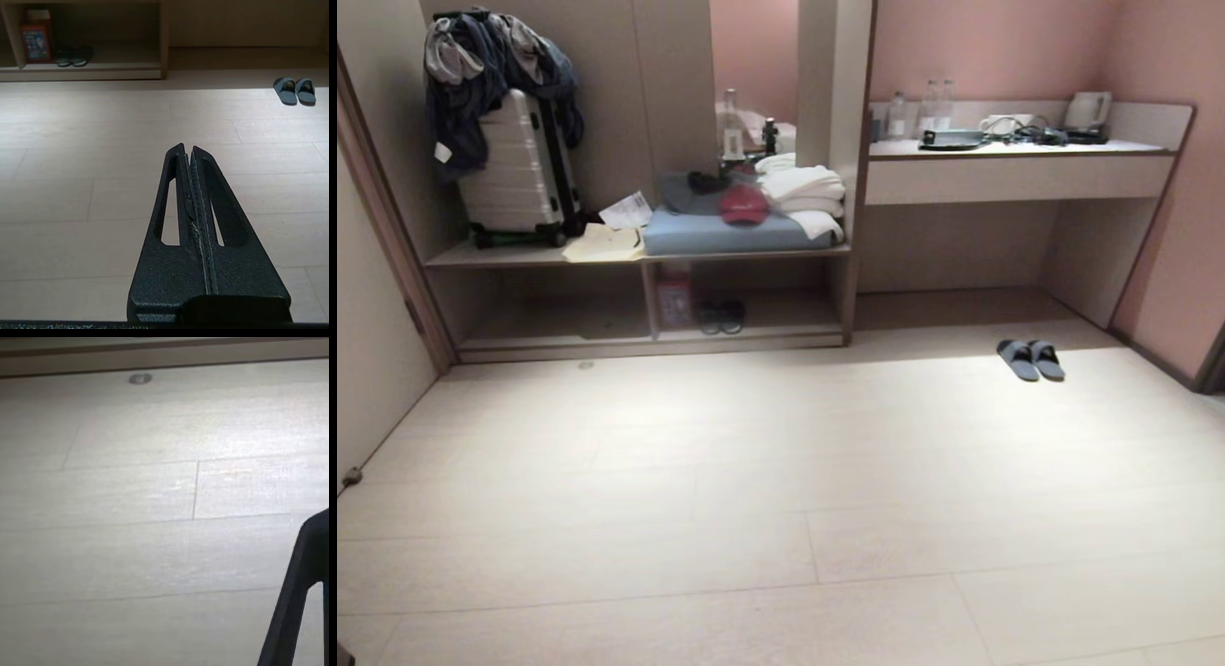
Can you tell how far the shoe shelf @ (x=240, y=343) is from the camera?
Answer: 5.6ft.
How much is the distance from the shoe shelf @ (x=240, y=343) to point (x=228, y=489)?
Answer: 1.8ft.
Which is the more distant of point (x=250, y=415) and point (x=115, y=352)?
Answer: Point (x=115, y=352).
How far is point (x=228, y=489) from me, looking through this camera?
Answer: 4.2ft.
